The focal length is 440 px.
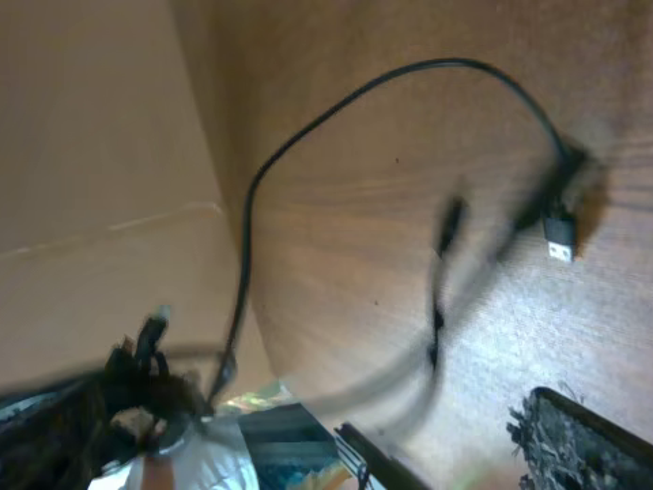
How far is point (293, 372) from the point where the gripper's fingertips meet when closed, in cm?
74.3

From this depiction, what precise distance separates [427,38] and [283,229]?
382 mm

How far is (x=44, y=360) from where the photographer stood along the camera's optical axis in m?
0.790

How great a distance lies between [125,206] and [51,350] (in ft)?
0.971

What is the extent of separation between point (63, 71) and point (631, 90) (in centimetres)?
84.7

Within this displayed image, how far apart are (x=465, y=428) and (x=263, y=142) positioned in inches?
16.33

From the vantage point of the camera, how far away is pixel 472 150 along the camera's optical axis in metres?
0.276

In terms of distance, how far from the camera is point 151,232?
0.848 metres

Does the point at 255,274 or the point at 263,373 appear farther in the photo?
the point at 263,373

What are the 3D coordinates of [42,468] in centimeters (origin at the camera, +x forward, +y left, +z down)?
(7.4, 4.8, 3.8)

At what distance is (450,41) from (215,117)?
1.883 feet

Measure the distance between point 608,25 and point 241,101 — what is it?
50.3 cm

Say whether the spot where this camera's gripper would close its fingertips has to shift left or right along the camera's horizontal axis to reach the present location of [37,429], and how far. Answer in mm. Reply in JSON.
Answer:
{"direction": "left", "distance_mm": 45}

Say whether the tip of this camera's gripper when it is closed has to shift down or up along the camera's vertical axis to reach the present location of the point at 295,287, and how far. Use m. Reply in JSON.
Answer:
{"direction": "down", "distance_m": 0.028}

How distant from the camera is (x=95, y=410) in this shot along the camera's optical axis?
90mm

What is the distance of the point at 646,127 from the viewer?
188mm

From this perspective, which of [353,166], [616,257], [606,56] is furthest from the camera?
[353,166]

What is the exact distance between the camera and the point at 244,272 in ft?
2.962

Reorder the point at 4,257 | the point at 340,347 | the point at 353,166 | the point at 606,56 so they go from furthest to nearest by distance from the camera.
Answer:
the point at 4,257 > the point at 340,347 > the point at 353,166 > the point at 606,56

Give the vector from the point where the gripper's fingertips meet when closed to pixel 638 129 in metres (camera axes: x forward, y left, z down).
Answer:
(0.096, -0.136, -0.084)

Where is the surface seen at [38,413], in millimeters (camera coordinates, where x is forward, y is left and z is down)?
(73, 49, 28)

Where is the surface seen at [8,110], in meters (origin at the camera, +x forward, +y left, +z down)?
(0.727, 0.535, -0.226)

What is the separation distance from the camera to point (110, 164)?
2.640ft

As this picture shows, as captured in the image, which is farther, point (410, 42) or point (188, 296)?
point (188, 296)

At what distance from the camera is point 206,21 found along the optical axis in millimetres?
653

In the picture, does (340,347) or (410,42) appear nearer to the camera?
(410,42)

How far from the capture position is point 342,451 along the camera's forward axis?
620 mm
